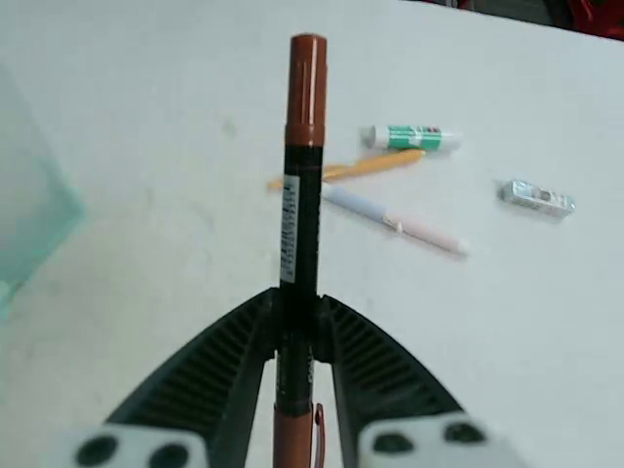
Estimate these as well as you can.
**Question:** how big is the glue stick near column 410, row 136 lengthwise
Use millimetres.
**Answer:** I'd say 87 millimetres.

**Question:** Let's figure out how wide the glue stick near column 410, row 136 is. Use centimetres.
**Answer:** It measures about 2.1 centimetres.

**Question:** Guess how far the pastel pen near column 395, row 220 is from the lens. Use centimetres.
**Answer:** Somewhere near 36.4 centimetres.

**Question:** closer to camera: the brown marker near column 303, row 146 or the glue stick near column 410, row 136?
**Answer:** The nearer one is the brown marker.

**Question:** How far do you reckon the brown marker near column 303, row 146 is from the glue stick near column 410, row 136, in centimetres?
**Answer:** It comes to 29.3 centimetres.

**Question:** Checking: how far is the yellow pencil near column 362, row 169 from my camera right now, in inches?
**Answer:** 14.8 inches.

